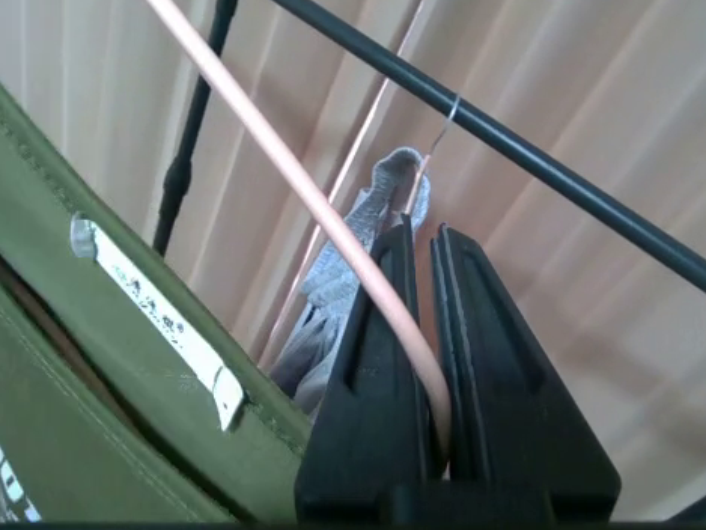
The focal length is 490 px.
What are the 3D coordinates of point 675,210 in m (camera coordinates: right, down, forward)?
(0.426, -0.072, 0.613)

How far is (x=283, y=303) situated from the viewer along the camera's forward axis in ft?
3.49

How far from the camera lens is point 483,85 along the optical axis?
678 mm

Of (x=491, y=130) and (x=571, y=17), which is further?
(x=571, y=17)

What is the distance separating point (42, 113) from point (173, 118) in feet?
1.43

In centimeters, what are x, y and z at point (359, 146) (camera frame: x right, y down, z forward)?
(1.2, -19.3, 80.6)

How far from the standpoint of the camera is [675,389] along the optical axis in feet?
2.31

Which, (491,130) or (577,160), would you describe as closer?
(491,130)

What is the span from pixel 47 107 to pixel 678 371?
138.9cm

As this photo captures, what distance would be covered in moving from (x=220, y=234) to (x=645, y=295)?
81.8 cm

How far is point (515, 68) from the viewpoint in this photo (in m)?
0.65

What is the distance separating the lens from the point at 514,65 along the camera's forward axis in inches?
25.50

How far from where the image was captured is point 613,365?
0.74 m

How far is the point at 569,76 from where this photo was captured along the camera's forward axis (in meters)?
0.61

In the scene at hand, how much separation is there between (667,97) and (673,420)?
489mm

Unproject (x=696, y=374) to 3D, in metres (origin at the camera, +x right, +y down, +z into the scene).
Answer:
(0.506, 0.161, 0.679)

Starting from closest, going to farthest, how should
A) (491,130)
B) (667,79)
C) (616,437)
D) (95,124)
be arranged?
1. (491,130)
2. (667,79)
3. (616,437)
4. (95,124)

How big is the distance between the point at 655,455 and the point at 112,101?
122.9cm

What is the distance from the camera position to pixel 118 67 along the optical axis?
1.00 m

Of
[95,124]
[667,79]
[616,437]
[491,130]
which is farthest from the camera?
[95,124]

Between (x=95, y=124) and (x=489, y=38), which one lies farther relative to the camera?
(x=95, y=124)

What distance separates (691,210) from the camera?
60.3 cm

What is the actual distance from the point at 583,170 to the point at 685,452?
19.10 inches
